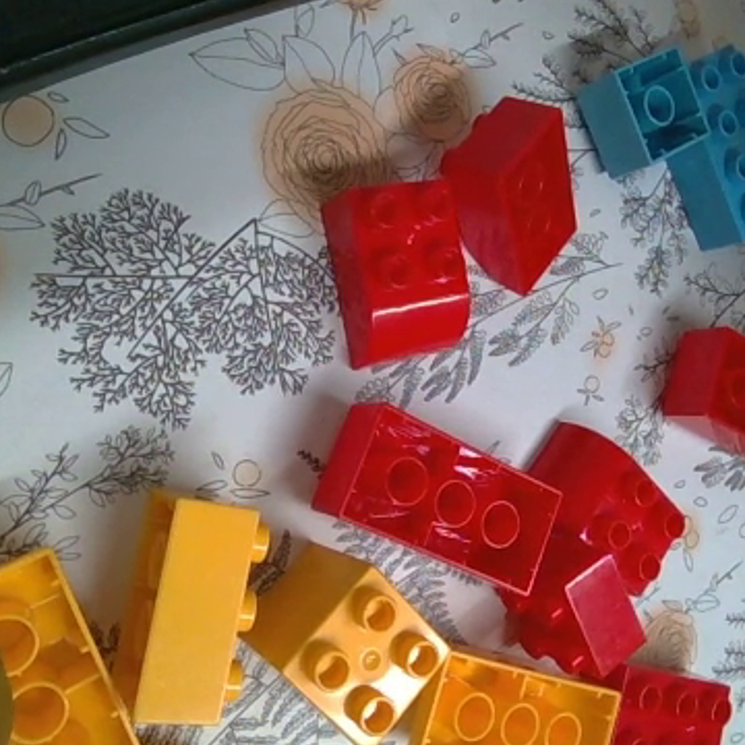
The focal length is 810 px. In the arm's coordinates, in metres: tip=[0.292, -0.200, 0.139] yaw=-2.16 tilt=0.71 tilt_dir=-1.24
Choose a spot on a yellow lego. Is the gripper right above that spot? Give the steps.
Yellow lego: at (336, 630)
Going straight down, the gripper lands at: (209, 569)
Gap right in the picture ≈ 0.027 m
Gap up in the picture ≈ -0.015 m
Picture right, in the arm's axes = (cos(yaw), sin(yaw)) = (cos(-2.16), sin(-2.16)) = (-0.556, -0.831)
Picture up, in the arm's axes = (-sin(yaw), cos(yaw)) = (0.831, -0.556)
Move = gap right * picture right + gap up * picture up = 0.027 * (-0.556, -0.831) + (-0.015) * (0.831, -0.556) = (-0.027, -0.014) m
New position = tip + move = (0.292, -0.200) + (-0.027, -0.014) = (0.265, -0.214) m
Length of the move = sqrt((-0.027)^2 + (-0.014)^2) = 0.030 m
Lined up (within 0.02 m)? 0.030 >= 0.02, so no
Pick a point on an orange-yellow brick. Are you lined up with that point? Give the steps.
Orange-yellow brick: at (189, 605)
Going straight down, the gripper lands at: (209, 569)
Gap right in the picture ≈ -0.004 m
Gap up in the picture ≈ -0.008 m
Picture right, in the arm's axes = (cos(yaw), sin(yaw)) = (cos(-2.16), sin(-2.16)) = (-0.556, -0.831)
Picture up, in the arm's axes = (-sin(yaw), cos(yaw)) = (0.831, -0.556)
Move = gap right * picture right + gap up * picture up = -0.004 * (-0.556, -0.831) + (-0.008) * (0.831, -0.556) = (-0.004, 0.008) m
New position = tip + move = (0.292, -0.200) + (-0.004, 0.008) = (0.288, -0.192) m
Length of the move = sqrt((-0.004)^2 + 0.008^2) = 0.009 m
Lined up (within 0.02 m)? 0.009 < 0.02, so yes
